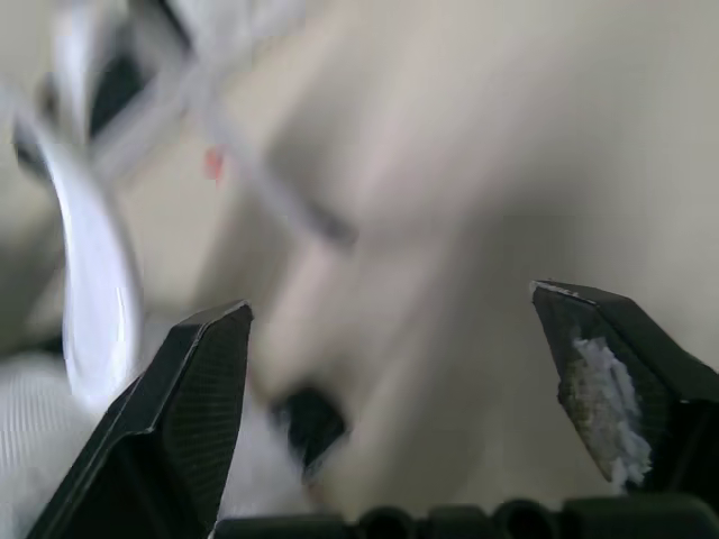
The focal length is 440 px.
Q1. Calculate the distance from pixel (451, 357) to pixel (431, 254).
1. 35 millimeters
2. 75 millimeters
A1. 1

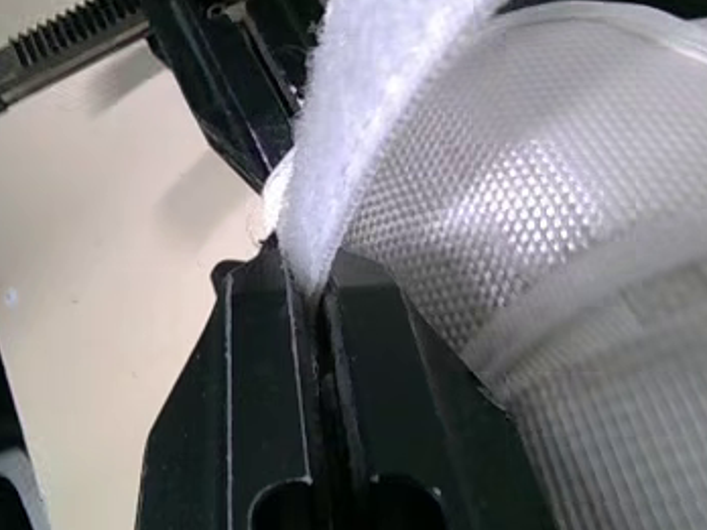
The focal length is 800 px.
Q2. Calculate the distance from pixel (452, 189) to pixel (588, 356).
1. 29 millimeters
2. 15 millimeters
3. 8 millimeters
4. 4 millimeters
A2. 1

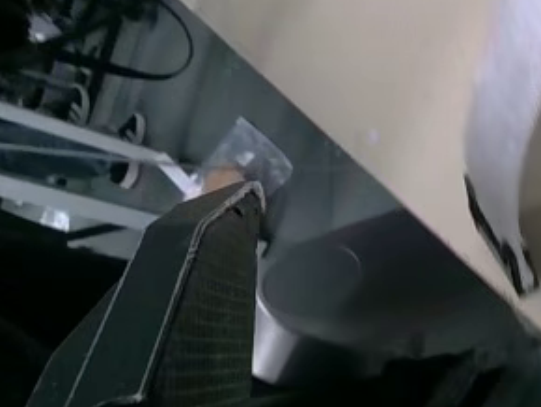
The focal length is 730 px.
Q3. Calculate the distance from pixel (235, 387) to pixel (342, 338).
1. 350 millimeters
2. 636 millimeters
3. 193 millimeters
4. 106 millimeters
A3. 1

